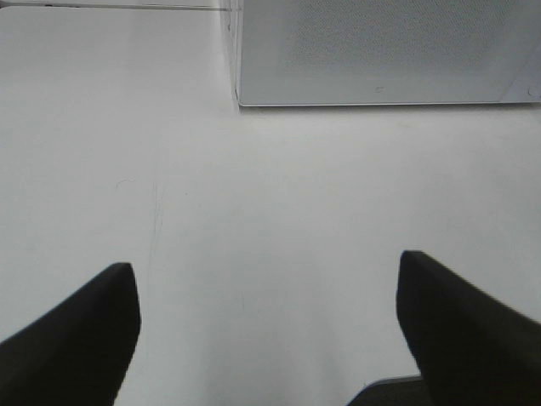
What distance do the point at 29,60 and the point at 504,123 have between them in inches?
25.39

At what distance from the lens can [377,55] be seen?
47.7 cm

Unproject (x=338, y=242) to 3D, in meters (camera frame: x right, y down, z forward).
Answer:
(0.068, 0.039, 0.426)

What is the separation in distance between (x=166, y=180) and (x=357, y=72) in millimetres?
256

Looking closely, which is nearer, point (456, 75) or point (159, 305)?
point (159, 305)

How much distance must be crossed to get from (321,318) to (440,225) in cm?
17.0

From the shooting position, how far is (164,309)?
0.369m

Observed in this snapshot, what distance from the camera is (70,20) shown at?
63.7 centimetres

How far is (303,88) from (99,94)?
0.859 ft

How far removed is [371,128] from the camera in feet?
1.742

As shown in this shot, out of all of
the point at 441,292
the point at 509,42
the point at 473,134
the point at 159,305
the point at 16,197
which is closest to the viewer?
the point at 441,292

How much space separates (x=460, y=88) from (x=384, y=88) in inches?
3.92

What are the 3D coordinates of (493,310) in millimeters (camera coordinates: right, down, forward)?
(45, 22, 87)

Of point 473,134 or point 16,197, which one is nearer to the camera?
point 16,197

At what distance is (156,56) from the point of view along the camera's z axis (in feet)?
1.960

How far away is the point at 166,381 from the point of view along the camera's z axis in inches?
13.17

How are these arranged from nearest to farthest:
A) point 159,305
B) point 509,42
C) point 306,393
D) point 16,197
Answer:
point 306,393 → point 159,305 → point 16,197 → point 509,42

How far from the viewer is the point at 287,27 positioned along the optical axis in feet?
1.424

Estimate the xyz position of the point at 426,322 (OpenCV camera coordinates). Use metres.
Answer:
(0.038, 0.029, 0.105)

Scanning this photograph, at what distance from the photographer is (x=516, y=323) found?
82 mm

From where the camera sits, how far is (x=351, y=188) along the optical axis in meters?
0.468

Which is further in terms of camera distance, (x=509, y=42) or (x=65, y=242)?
(x=509, y=42)

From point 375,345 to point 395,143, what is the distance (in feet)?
0.836
